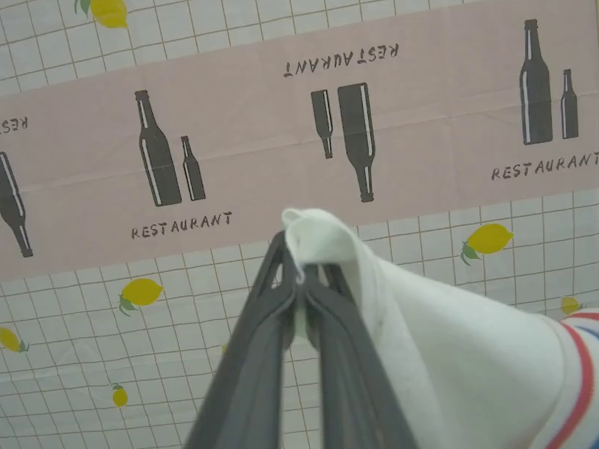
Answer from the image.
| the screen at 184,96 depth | 53.9 cm |
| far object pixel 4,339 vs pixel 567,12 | pixel 4,339 |
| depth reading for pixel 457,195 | 57.9 cm |
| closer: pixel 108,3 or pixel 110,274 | pixel 108,3 |
